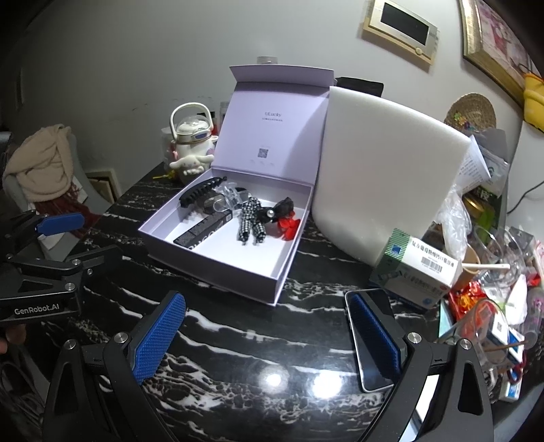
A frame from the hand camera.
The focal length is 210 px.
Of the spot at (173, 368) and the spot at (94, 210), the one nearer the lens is the spot at (173, 368).
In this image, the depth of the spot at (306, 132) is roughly 0.371 m.
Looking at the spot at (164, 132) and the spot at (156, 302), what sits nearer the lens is the spot at (156, 302).
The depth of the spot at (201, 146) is 0.399 m.
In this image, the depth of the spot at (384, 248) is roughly 0.267 m.
